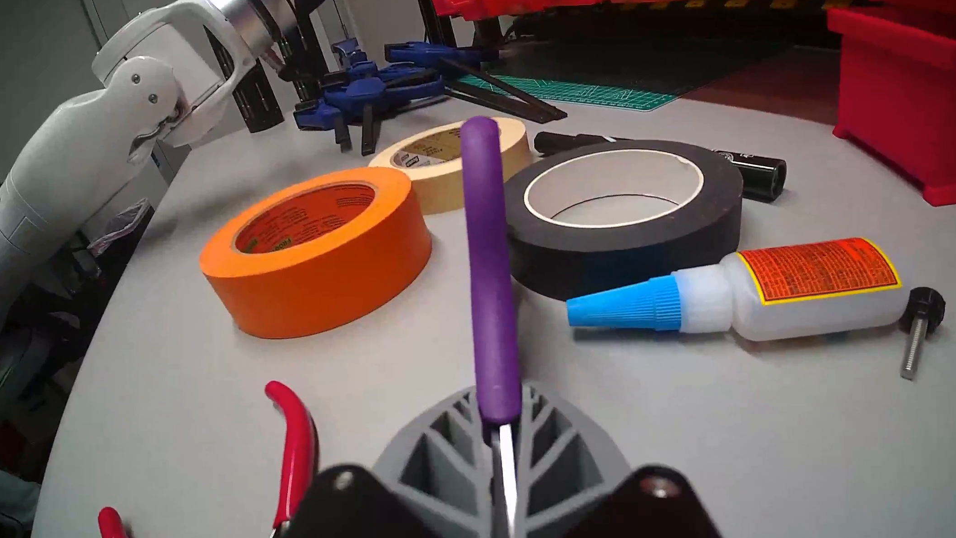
Q1. Camera distance of the small glue bottle at (828,286)? In cm, please. Round it. Just the number.
A1. 12

